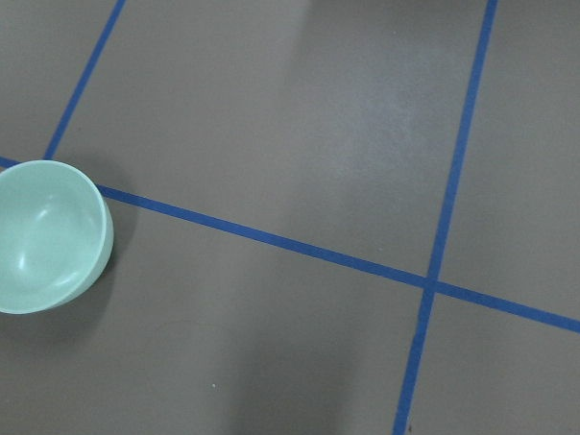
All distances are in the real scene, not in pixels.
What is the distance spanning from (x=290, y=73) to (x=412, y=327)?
0.28 m

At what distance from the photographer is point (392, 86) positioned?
0.46m

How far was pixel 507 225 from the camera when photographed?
408mm

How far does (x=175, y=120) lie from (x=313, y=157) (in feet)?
0.49

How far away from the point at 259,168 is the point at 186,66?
0.15m

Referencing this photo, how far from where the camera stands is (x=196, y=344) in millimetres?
398

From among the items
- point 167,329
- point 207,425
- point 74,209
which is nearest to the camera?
point 207,425

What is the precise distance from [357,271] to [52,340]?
287mm

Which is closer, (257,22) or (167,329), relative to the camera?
(167,329)

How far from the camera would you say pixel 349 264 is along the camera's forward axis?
16.07 inches

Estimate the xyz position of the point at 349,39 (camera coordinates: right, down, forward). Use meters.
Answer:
(0.063, -0.190, 0.474)

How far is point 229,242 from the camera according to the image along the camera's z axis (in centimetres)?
42.2

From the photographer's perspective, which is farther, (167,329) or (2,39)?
(2,39)

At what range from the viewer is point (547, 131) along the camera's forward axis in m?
0.43

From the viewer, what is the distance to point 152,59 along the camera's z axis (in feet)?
1.59

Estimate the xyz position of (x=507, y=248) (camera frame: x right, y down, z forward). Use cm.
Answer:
(19.7, 2.8, 40.2)

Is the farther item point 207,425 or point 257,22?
point 257,22

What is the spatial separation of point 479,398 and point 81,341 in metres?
0.35

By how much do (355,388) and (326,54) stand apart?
333mm

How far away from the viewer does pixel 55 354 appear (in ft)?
1.33

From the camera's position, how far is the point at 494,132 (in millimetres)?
434

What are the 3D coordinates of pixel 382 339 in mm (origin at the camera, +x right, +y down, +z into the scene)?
(81, 106, 389)

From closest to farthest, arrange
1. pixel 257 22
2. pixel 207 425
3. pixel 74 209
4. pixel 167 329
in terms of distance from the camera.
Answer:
pixel 207 425
pixel 167 329
pixel 74 209
pixel 257 22
